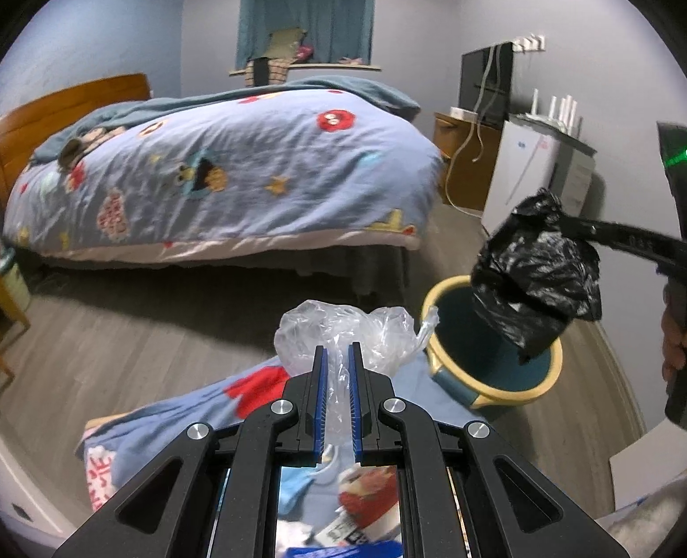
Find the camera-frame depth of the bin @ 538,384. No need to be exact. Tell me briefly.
I'd say 12 inches.

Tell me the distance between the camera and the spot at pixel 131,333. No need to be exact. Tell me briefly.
Looks like 25 inches.

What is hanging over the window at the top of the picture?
It is a blue-green curtain.

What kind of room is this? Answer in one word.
Bedroom

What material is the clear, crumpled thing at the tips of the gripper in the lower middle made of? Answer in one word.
Plastic

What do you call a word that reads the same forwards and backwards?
A palindrome

